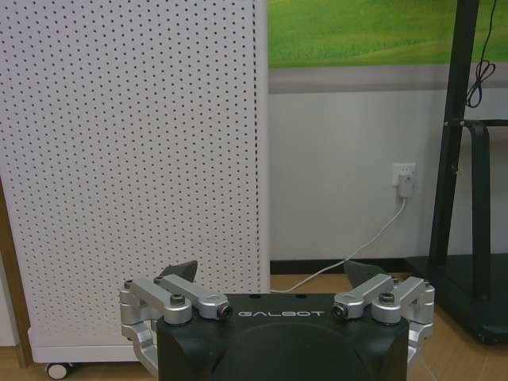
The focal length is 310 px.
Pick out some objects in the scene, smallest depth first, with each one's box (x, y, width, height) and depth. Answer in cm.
white perforated pegboard: [0, 0, 267, 347], 61.5 cm
black metal stand: [407, 0, 101, 344], 90.2 cm
green landscape picture: [268, 0, 240, 67], 104.9 cm
black cable: [466, 0, 31, 108], 105.7 cm
white power plug: [397, 175, 18, 23], 113.1 cm
white wall socket: [392, 163, 25, 24], 114.4 cm

